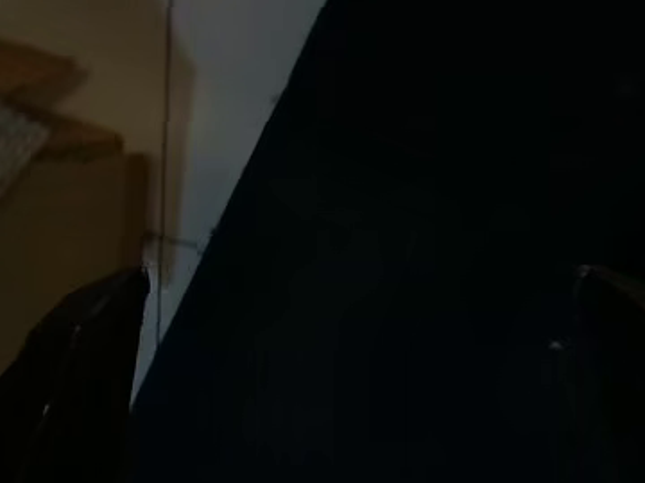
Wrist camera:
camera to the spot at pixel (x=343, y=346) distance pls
~68.3 cm
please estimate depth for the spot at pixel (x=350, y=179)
~63.0 cm
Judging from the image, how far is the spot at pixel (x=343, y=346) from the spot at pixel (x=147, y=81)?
~30.9 cm
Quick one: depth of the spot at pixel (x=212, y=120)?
~66.7 cm
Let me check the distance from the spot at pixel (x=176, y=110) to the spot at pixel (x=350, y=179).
~18.2 cm
